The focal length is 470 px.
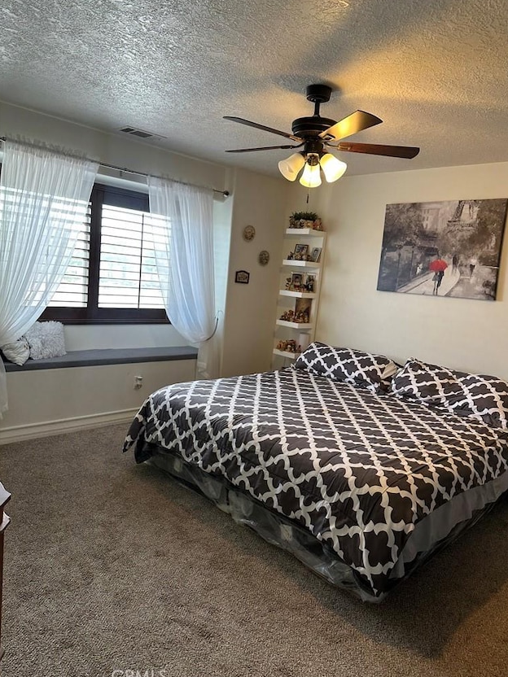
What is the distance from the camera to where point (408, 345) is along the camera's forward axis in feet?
13.8

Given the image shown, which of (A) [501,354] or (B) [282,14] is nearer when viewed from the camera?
(B) [282,14]

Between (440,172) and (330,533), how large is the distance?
3144mm

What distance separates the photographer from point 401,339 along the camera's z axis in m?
4.26

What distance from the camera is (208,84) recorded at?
2597 mm

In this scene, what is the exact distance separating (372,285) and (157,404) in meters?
2.35

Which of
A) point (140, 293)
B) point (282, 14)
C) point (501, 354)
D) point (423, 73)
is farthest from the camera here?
point (140, 293)

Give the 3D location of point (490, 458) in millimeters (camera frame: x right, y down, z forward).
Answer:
(1406, 714, 2769)

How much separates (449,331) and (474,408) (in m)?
0.85

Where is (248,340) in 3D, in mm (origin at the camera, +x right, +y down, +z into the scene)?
(-56, 23, 5024)

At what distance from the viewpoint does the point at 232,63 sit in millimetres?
2313

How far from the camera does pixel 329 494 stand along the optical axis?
7.48ft

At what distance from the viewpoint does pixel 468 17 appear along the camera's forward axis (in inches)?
69.3

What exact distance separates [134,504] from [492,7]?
9.84 ft

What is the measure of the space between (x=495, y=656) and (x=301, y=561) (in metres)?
0.92

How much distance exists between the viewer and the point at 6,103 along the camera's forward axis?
10.8 feet

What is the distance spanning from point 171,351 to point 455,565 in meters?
3.11

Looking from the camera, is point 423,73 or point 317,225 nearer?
point 423,73

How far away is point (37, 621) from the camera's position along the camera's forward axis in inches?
75.7

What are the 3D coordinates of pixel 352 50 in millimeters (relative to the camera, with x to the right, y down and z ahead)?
(441, -1285, 2081)

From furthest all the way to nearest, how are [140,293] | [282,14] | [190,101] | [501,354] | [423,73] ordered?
[140,293] > [501,354] > [190,101] > [423,73] > [282,14]

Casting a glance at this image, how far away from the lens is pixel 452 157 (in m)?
3.63

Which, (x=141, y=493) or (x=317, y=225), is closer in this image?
(x=141, y=493)
